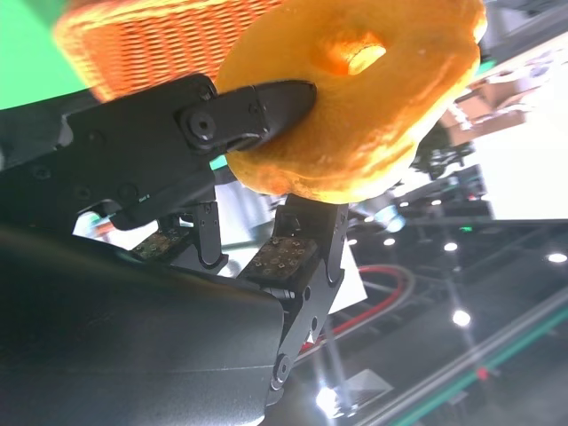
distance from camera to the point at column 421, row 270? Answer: 5.699 m
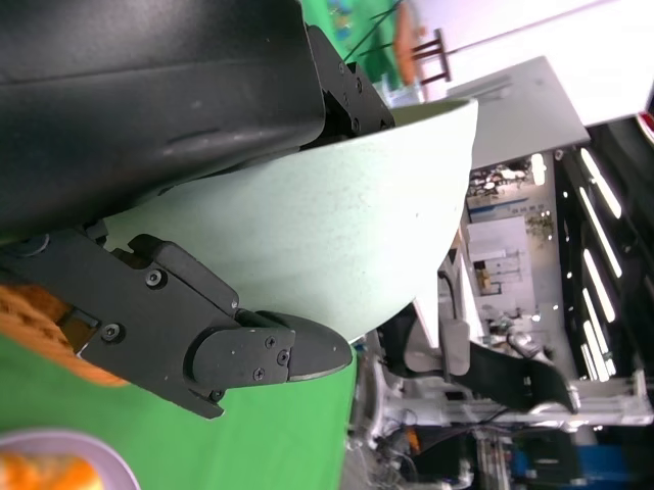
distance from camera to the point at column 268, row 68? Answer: 0.084 m
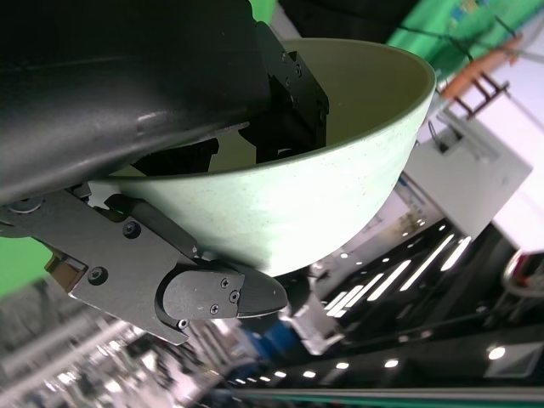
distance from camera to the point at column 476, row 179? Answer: 1.171 m
